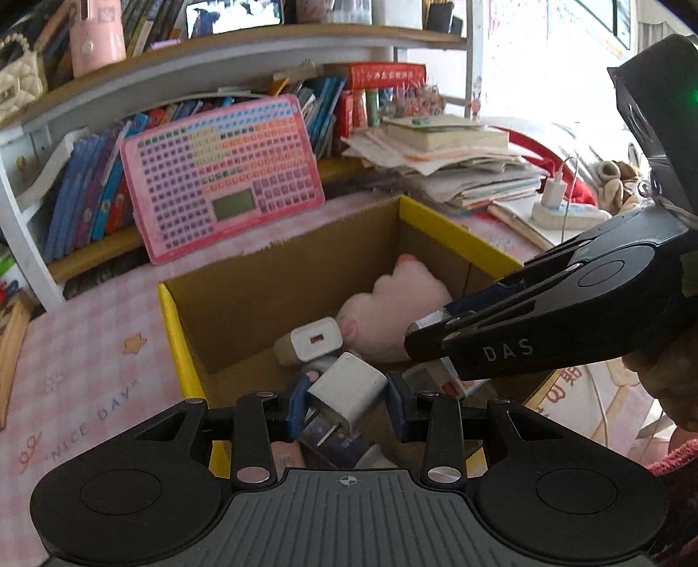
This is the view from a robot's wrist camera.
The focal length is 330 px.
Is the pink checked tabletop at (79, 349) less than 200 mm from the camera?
no
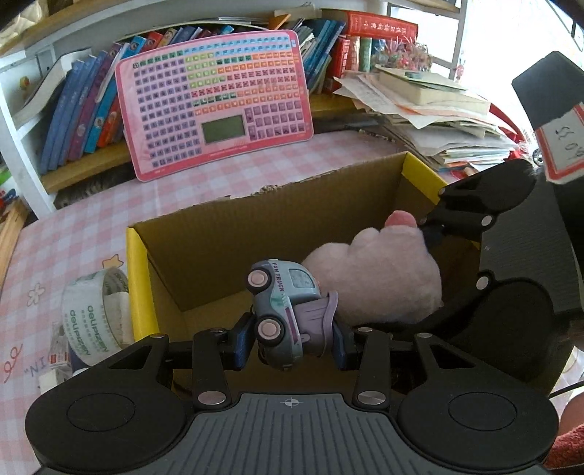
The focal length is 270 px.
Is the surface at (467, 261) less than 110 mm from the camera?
no
